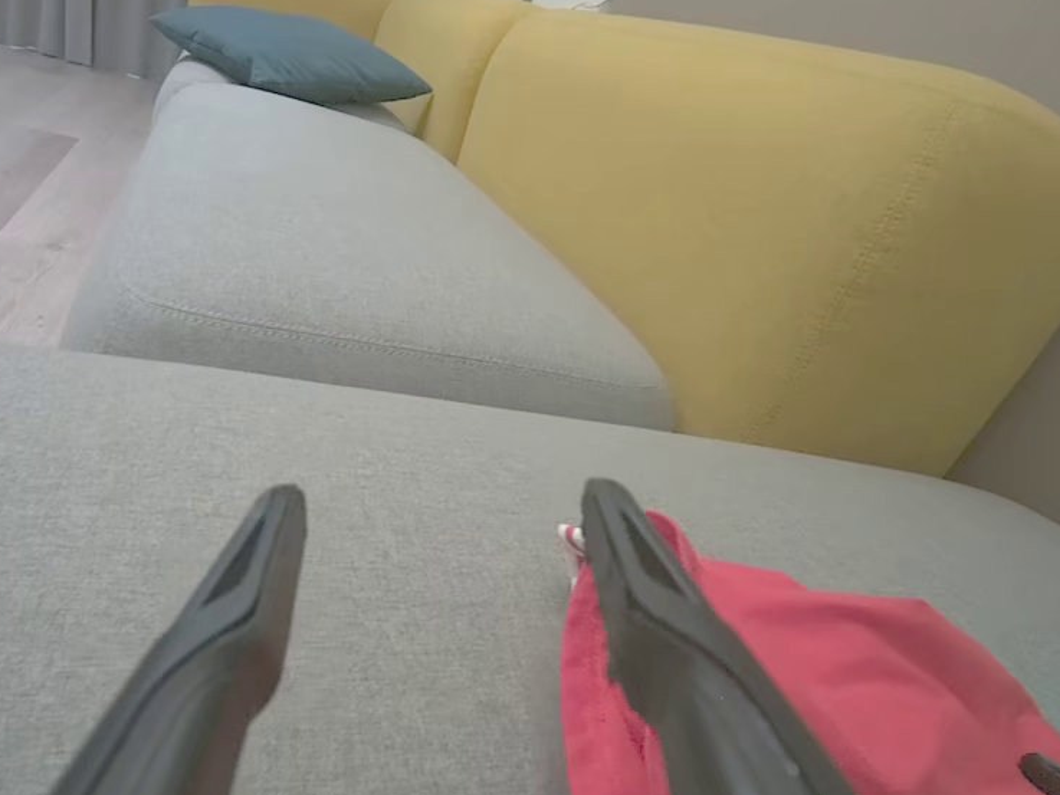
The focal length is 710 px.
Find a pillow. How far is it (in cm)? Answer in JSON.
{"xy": [288, 55], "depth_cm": 145.1}
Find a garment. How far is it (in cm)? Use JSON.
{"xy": [921, 716], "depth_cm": 23.3}
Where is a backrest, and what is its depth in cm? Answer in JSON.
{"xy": [824, 209], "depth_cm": 62.4}
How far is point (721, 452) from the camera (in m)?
0.492
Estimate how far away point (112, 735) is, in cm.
6.5
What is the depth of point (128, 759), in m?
0.062
